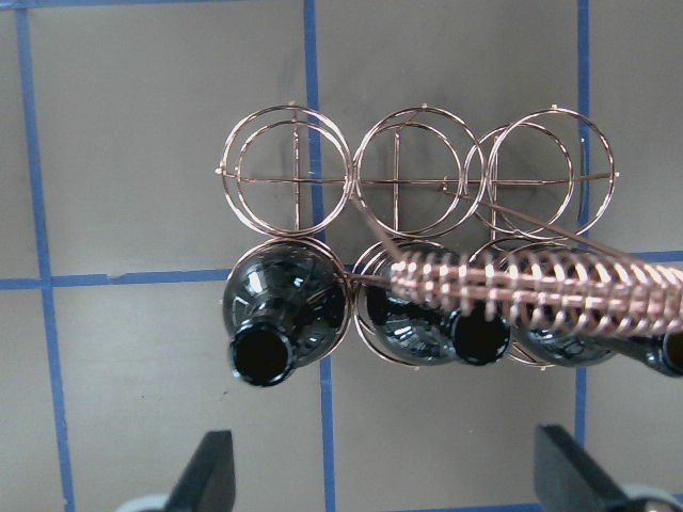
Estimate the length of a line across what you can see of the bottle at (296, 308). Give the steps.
Physical span ≈ 7.2 cm
Edge pixels: (225, 320), (348, 301)
Apparent span = sqrt((348 - 225)^2 + (320 - 301)^2) = 124 px
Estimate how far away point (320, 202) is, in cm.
43.7
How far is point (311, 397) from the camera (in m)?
0.46
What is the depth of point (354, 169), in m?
0.40
